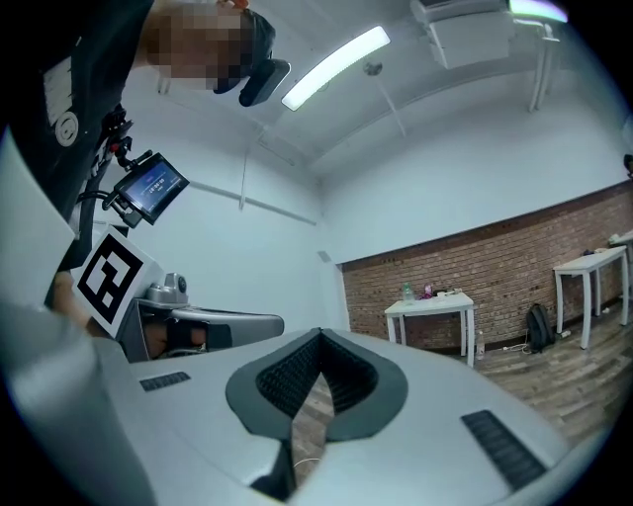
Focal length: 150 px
Question: For the spot at pixel column 371, row 130 and the spot at pixel column 314, row 161, which is farther from the camera?
Answer: The spot at pixel column 314, row 161.

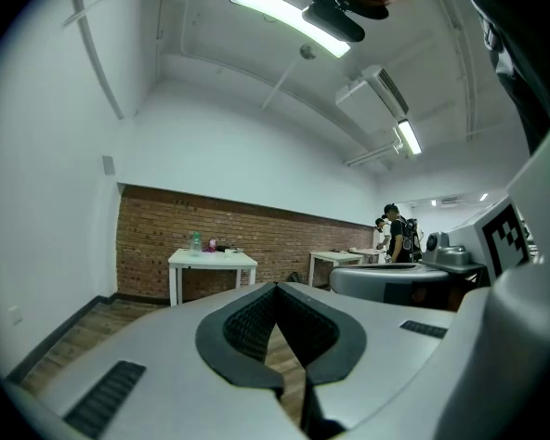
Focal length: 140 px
Question: For the spot at pixel column 284, row 135 and the spot at pixel column 222, row 122, which is farther from the camera?
Answer: The spot at pixel column 284, row 135.

